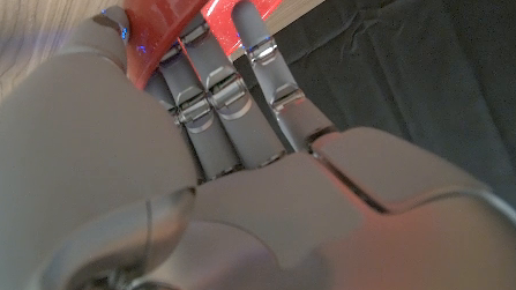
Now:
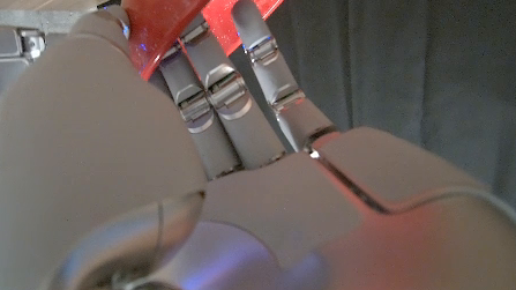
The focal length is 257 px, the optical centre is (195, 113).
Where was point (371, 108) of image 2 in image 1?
[442, 154]
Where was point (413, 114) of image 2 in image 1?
[496, 154]
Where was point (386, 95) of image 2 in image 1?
[454, 138]
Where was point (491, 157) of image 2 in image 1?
out of view
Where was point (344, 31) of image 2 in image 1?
[385, 86]
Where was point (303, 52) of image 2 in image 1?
[350, 113]
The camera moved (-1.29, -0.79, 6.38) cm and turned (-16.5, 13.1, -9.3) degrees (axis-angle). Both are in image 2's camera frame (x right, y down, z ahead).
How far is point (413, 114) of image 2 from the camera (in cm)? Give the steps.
Same point in image 1: (496, 154)
Lens distortion: small
Without the rotation = (496, 154) rotated by (16.5, -13.1, 9.3) degrees = (377, 113)
Disparity in x = 377 − 413 = -36 px
Pixels from centre = 377 − 195 = 182 px
Depth = (focal length × move right − pixels from centre × move ahead) / disparity = (257 × (-1.29) − 182 × 6.38) / (-36) = (-331.53 − 1161.16) / (-36) = -1492.69 / (-36) = 41.5 cm
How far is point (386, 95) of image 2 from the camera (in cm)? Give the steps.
Same point in image 1: (454, 138)
Lens distortion: small
Without the rotation = (454, 138) rotated by (16.5, -13.1, 9.3) degrees = (355, 96)
Disparity in x = 355 − 386 = -31 px
Pixels from centre = 355 − 195 = 160 px
Depth = (focal length × move right − pixels from centre × move ahead) / disparity = (257 × (-1.29) − 160 × 6.38) / (-31) = (-331.53 − 1020.8) / (-31) = -1352.33 / (-31) = 43.6 cm
